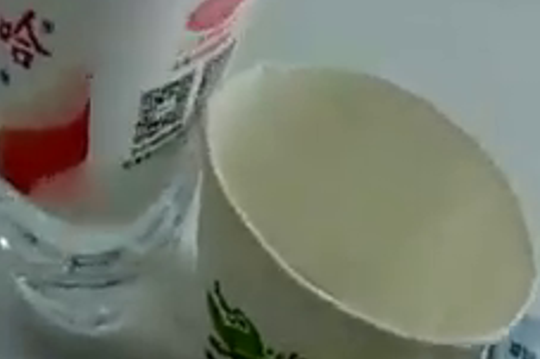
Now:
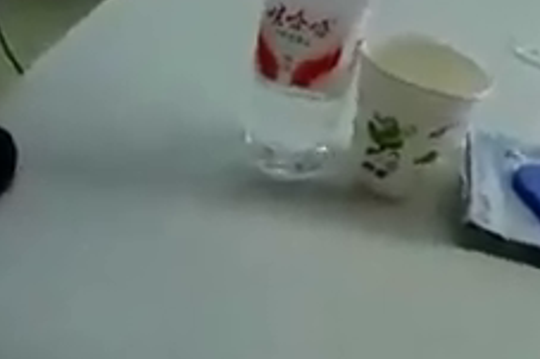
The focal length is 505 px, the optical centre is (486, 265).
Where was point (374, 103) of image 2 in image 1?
[218, 261]
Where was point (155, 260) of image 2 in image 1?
out of view
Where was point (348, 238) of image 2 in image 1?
out of view
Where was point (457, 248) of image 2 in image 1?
out of view
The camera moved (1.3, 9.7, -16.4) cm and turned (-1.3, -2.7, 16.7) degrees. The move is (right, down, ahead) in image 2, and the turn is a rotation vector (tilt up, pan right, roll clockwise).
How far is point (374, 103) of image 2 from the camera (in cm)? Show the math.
Match in image 1: (218, 261)
Lens distortion: too large to triangulate
Depth ≈ 25.3 cm
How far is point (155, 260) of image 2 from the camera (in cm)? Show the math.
Match in image 1: out of view, so can't triangulate
Depth ≈ 20.4 cm
